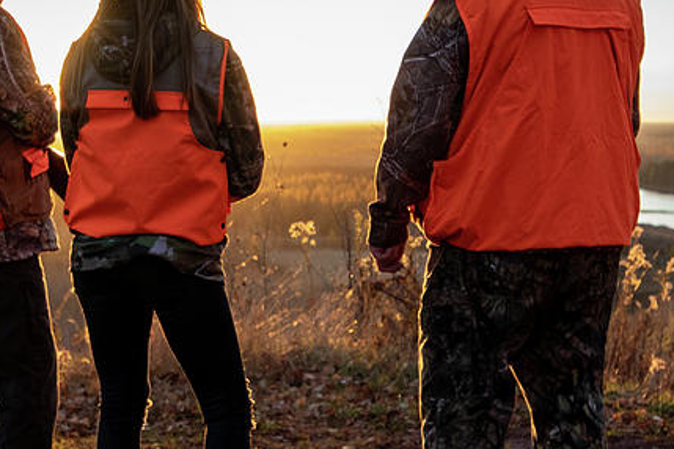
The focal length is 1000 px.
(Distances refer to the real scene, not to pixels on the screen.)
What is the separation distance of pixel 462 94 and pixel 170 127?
3.02 feet

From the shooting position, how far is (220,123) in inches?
124

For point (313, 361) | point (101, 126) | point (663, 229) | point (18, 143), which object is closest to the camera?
point (101, 126)

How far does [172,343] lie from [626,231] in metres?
1.51

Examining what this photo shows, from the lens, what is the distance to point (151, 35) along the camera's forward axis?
3.06 metres

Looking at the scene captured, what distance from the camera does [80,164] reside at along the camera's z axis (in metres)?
3.13

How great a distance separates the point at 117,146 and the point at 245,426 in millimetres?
991

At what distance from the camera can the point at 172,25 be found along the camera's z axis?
3114mm

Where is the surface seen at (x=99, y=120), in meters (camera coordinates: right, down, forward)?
(-0.74, -0.32, 3.10)

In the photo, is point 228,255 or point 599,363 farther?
point 228,255

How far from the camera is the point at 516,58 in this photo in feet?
10.2

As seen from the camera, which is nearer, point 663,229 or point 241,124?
point 241,124

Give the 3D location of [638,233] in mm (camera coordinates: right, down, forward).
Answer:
(2688, 85, 9079)

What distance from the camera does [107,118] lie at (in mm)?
3091

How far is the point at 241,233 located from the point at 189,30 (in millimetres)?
6510

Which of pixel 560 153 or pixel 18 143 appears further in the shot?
pixel 18 143

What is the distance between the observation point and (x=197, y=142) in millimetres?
3090

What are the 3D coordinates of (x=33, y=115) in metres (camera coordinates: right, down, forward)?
(-1.12, -0.40, 3.66)

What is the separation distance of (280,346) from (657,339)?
3.25 m

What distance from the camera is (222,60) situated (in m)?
3.12

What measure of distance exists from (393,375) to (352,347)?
72cm

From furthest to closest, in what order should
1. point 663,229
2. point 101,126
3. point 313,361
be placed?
point 663,229 > point 313,361 > point 101,126

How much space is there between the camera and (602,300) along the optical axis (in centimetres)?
336
